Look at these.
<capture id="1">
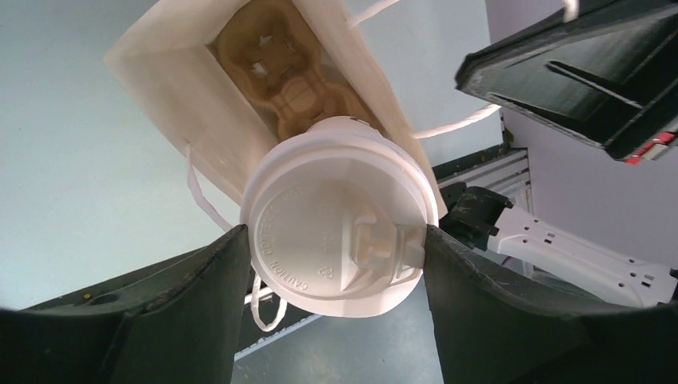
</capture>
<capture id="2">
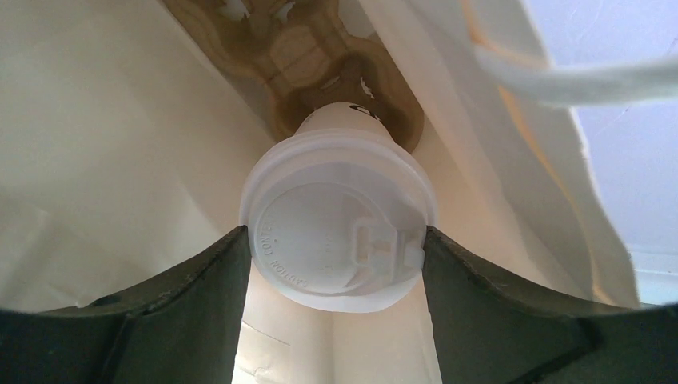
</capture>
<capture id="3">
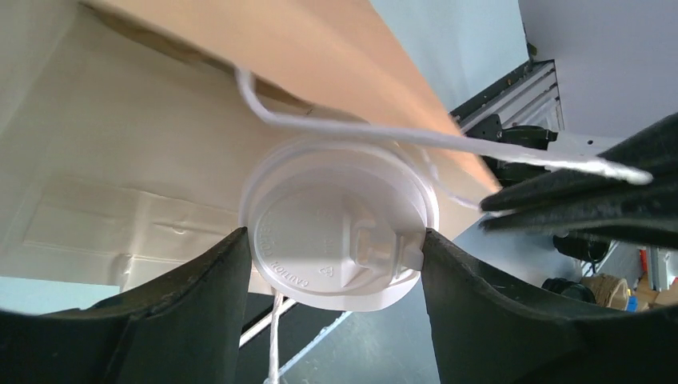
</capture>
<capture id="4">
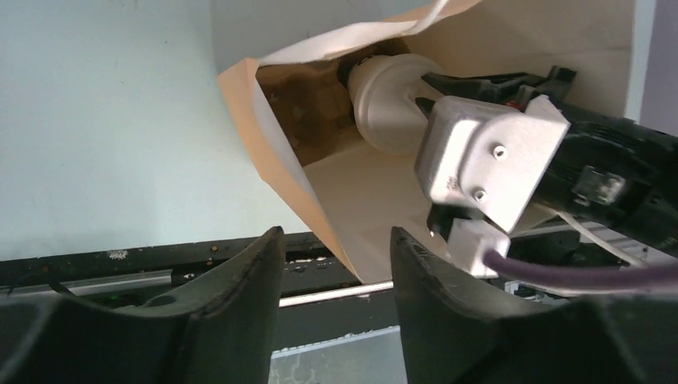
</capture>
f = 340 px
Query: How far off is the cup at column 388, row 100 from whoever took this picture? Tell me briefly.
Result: Roughly 0.298 m.
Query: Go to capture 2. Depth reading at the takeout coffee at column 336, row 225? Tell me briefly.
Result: The depth is 0.143 m.
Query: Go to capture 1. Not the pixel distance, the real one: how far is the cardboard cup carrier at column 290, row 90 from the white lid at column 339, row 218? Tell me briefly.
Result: It's about 0.319 m.
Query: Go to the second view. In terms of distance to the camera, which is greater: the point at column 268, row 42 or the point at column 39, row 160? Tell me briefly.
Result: The point at column 268, row 42 is deeper.
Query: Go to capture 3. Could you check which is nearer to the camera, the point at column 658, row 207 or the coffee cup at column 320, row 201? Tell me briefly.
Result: The point at column 658, row 207 is nearer the lens.
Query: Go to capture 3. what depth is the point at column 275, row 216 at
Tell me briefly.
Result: It's roughly 0.141 m from the lens.
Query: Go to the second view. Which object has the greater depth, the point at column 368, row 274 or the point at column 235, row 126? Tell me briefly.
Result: I think the point at column 235, row 126.
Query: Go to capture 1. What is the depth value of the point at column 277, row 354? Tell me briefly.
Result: Roughly 0.491 m.
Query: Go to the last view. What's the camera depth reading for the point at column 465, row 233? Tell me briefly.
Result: Its depth is about 0.141 m.
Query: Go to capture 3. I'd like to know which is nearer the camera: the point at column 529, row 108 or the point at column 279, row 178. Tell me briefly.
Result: The point at column 279, row 178, it seems.
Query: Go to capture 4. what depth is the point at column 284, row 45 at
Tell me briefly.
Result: Roughly 0.392 m.
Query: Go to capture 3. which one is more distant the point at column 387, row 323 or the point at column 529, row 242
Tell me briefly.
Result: The point at column 529, row 242, it's more distant.
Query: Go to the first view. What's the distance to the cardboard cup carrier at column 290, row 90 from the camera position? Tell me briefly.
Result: 0.423 m.
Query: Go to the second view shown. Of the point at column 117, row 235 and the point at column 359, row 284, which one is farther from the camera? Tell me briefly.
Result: It's the point at column 117, row 235.
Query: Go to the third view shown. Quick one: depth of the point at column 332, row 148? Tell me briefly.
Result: Somewhere near 0.134 m.
